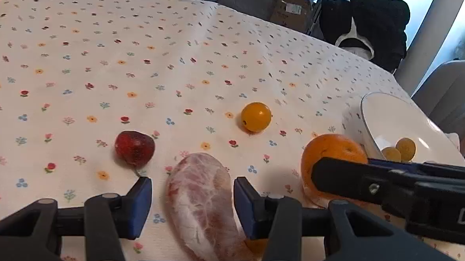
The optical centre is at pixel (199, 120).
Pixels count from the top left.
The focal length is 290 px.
Prompt: Compute the position of the peeled segment relative to the camera in inches. Axis convention: x right, y up, z backward.
Response: 0.1, -1.6, -6.6

